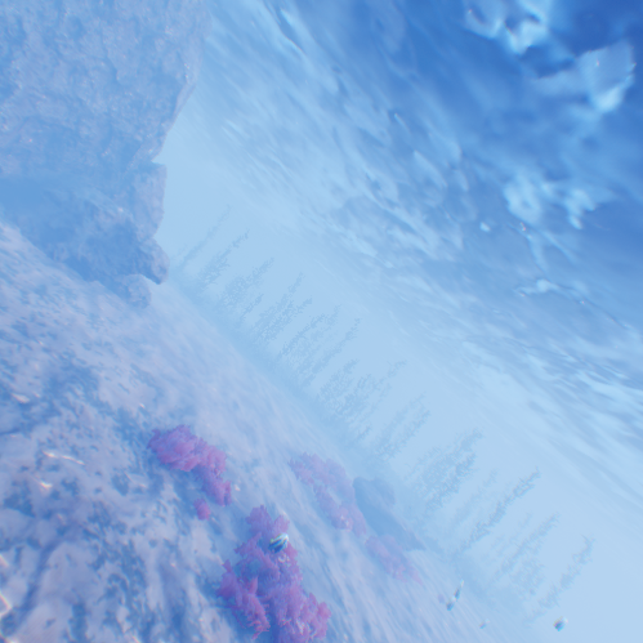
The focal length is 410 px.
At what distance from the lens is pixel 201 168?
6855 centimetres

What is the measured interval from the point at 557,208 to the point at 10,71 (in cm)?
1893

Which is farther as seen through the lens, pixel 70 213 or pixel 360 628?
pixel 70 213

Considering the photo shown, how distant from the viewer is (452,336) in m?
35.7

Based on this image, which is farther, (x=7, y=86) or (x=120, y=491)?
(x=7, y=86)

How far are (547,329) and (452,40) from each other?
14.7 meters

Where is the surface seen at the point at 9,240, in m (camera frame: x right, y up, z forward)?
(-10.93, 2.84, 13.47)

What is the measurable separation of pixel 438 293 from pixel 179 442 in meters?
22.3

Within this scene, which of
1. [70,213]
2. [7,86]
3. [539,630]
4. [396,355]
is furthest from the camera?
[396,355]

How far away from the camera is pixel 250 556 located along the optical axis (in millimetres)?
9029

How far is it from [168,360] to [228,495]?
24.4 feet

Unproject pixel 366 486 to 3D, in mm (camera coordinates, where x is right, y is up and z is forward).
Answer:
(2200, -8419, 21547)

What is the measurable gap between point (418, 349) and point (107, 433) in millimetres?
48868

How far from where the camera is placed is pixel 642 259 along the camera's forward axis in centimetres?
1243

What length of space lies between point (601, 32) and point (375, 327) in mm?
61174

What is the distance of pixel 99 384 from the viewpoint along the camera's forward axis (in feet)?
34.5

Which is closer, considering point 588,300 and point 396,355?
point 588,300

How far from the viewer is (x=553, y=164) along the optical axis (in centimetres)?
1178

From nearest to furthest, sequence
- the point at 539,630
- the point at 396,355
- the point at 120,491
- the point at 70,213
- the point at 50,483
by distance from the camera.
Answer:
the point at 50,483 → the point at 120,491 → the point at 70,213 → the point at 539,630 → the point at 396,355

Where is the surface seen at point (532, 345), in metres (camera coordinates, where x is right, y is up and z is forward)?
(11.61, -1.34, 24.07)

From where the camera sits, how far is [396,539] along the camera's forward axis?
20.3 m

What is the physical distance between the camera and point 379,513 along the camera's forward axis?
20.8m

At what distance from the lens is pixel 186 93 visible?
18.8 m
